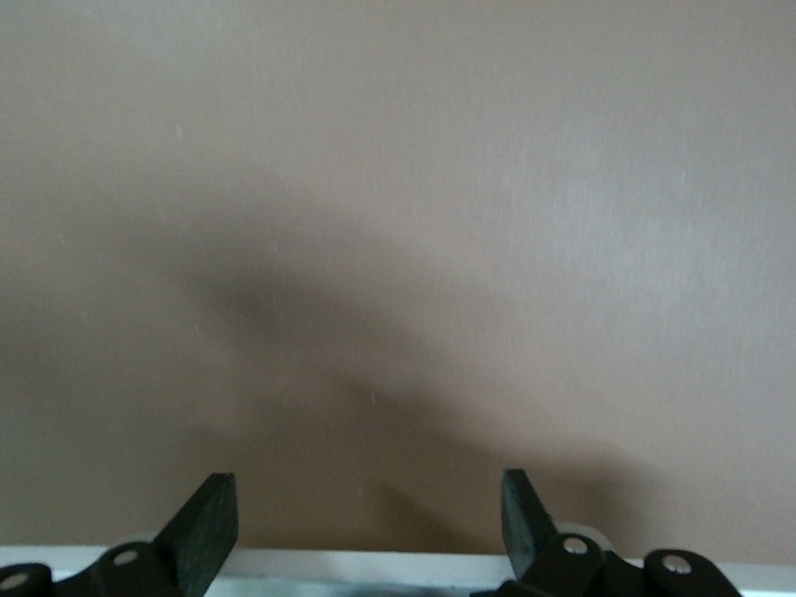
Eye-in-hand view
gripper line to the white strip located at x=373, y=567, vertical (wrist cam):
Down: 0.5 in.
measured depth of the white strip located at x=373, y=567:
5.6 in.
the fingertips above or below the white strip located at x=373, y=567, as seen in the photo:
Above.
